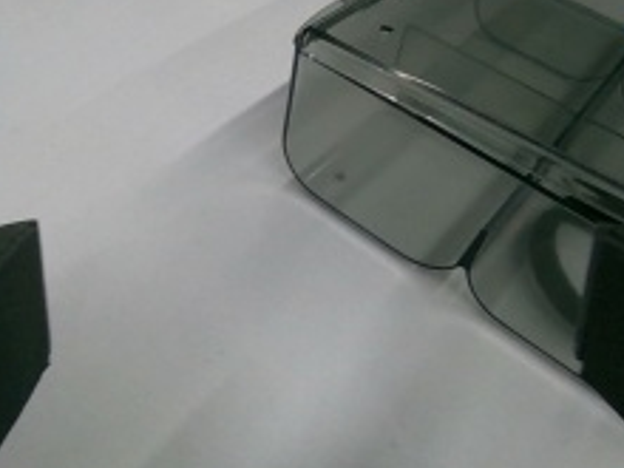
From this vantage point, how far off is the box near (594, 97) in millimeters? A rough figure will do. Answer: 234 mm
From the camera, how far is the surface at (185, 191) in millimeters? A rough figure will do. Answer: 177 mm
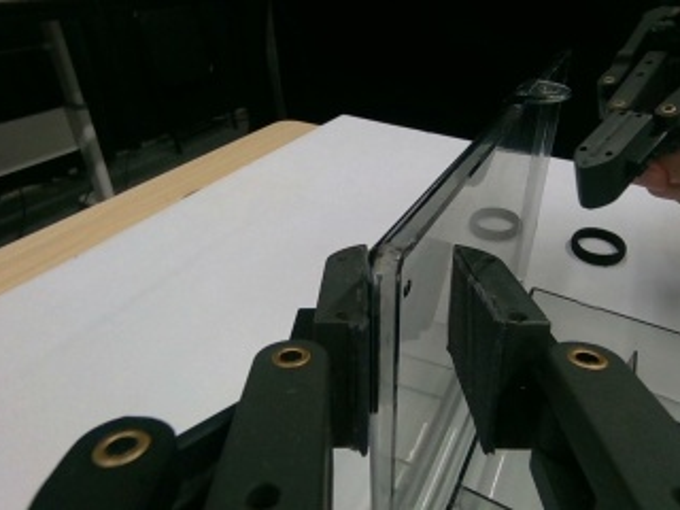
From this vantage point, how far off is the surface at (253, 158) in millimeters? A rough figure will do. Answer: 569 mm
From the camera, how far is the surface at (35, 362) in millimeters? A rough figure will do. Answer: 278 mm
